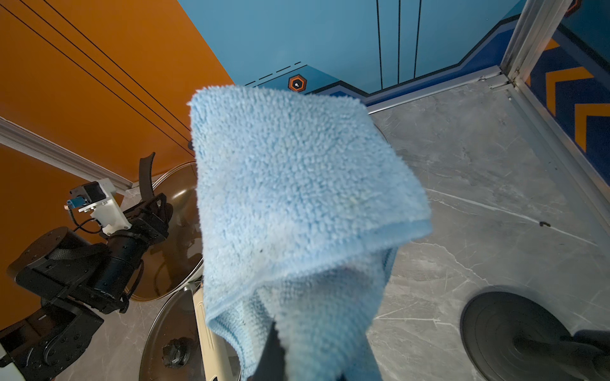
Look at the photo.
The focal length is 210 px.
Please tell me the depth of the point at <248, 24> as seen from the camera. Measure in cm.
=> I'd say 40 centimetres.
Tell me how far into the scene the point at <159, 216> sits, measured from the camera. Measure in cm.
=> Somewhere near 45 centimetres.
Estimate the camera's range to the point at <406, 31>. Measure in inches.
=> The depth is 17 inches.
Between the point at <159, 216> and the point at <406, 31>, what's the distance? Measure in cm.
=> Close to 61 centimetres.
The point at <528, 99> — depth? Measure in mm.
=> 433 millimetres from the camera.
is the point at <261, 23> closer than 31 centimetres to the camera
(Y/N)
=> N
